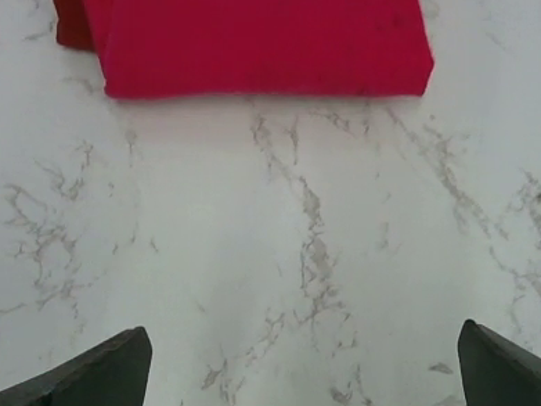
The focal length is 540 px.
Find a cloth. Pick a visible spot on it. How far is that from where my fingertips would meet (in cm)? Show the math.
Where the fingertips would meet: pixel (302, 341), depth: about 14.9 cm
Cloth: pixel (191, 15), depth: about 30.9 cm
Forward = object depth - fingertip depth = 30.9 - 14.9 = 16.0 cm
Right of the fingertips: about -6.5 cm
Down from the fingertips: about -16.6 cm
Straight-line distance = sqrt(forward^2 + right^2 + down^2) = sqrt(16.0^2 + (-6.5)^2 + (-16.6)^2) = 24.0 cm
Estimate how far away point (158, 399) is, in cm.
28.8
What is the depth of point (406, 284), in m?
0.329
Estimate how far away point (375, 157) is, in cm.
35.3
